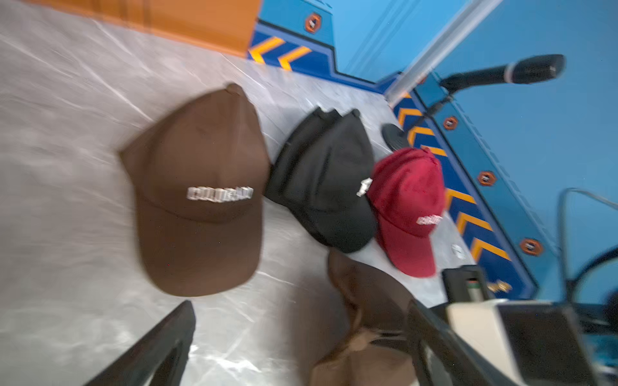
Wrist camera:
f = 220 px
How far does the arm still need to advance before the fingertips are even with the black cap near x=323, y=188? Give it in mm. Approx. 250 mm
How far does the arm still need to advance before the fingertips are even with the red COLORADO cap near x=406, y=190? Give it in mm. Approx. 310 mm
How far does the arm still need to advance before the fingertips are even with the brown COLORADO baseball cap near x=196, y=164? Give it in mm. Approx. 164 mm
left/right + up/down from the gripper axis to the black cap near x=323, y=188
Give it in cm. Right: 3.3 cm, down: 6.8 cm
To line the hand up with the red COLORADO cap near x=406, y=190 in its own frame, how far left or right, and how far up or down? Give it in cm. Right: 20.2 cm, down: 10.4 cm
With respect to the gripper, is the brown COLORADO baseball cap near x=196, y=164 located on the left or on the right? Left
